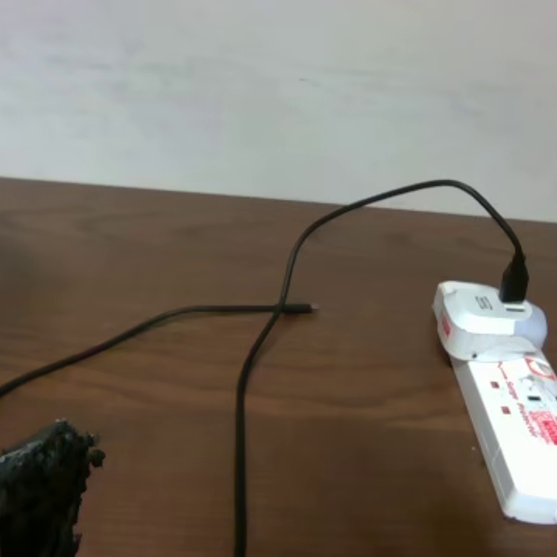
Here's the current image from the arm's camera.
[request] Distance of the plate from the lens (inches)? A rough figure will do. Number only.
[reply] Not in the image
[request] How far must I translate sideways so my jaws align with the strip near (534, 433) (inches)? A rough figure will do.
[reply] right 5
